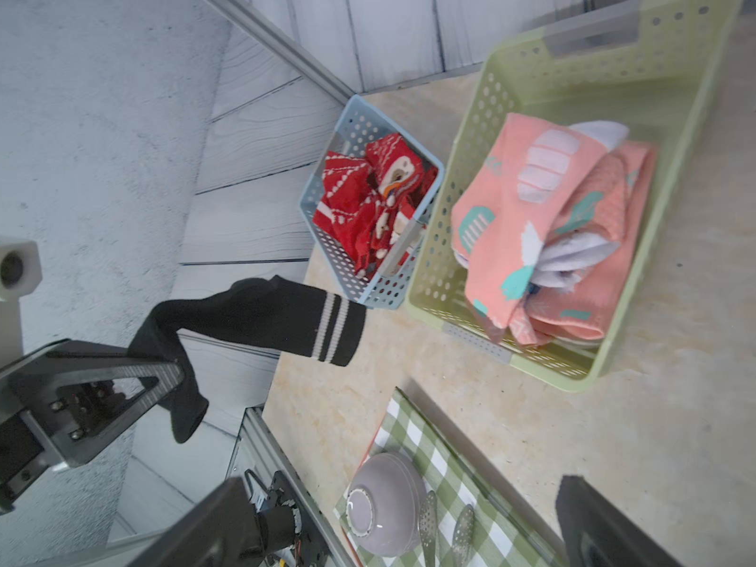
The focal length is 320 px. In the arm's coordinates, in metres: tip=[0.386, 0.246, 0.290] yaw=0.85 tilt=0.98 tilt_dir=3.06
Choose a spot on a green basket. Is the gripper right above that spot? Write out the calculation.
Green basket: at (626, 62)
Where the gripper would land: (604, 426)
Error right in the picture ~ 0.067 m
Error up in the picture ~ 0.307 m
Picture right, in the arm's axes = (cos(yaw), sin(yaw)) = (cos(0.85), sin(0.85)) = (0.660, 0.751)
Picture up, in the arm's axes = (-sin(yaw), cos(yaw)) = (-0.751, 0.660)
Move = error right * picture right + error up * picture up = 0.067 * (0.660, 0.751) + 0.307 * (-0.751, 0.660) = (-0.186, 0.253) m
Goal = tip + move = (0.386, 0.246) + (-0.186, 0.253) = (0.200, 0.499) m
Distance to move = sqrt((-0.186)**2 + 0.253**2) = 0.314 m
Lined up (within 0.02 m)? 0.314 >= 0.02, so no
